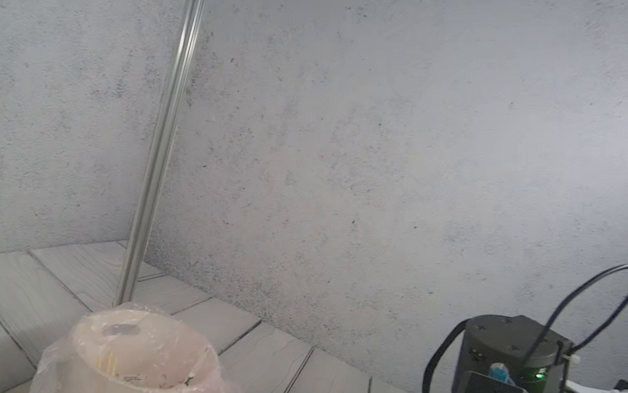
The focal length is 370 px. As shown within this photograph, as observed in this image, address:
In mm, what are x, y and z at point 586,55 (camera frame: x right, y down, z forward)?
(397, -187, 708)

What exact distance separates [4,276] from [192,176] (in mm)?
414

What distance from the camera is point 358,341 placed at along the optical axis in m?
0.752

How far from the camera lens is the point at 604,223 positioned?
2.292 feet

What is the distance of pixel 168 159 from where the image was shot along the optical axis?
32.27 inches

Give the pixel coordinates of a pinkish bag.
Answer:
(138, 380)

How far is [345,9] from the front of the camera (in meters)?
0.771

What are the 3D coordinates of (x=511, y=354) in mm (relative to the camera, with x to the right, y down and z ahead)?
(128, 100, 264)

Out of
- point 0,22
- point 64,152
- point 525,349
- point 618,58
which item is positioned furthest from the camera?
point 618,58

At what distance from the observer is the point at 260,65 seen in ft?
2.615

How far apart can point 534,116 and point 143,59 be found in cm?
68.1

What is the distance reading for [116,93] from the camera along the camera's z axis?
2.181 feet

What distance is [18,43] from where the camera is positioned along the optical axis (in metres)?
0.466

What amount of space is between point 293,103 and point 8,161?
50.9 centimetres

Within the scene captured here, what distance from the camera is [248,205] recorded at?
79.4cm

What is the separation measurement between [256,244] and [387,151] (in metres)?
0.304

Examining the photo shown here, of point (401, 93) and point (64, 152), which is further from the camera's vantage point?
point (401, 93)

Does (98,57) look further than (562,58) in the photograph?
No
